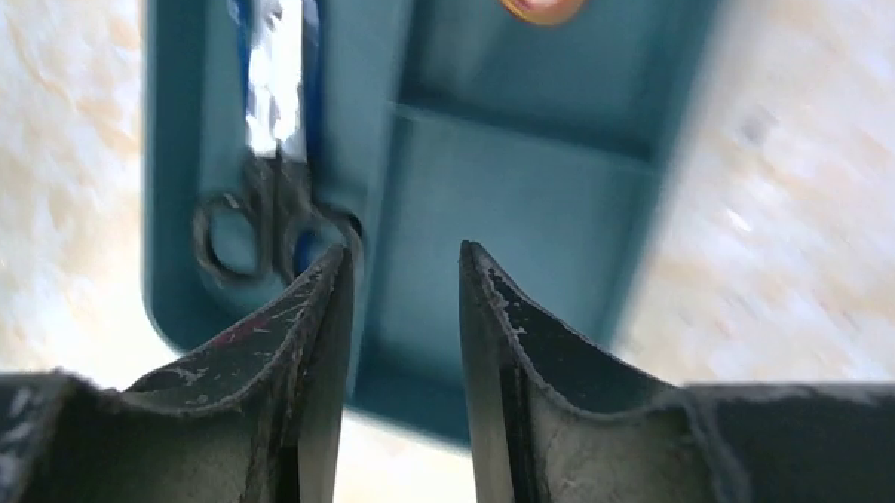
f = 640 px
To move the scissors at (290, 220) to the centre of the picture, should it be slid left or right? Return JSON.
Answer:
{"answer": "right"}
If I nudge the scissors at (290, 220) horizontally to increase its separation from the gripper, does it move left or right? Return JSON.
Answer:
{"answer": "left"}
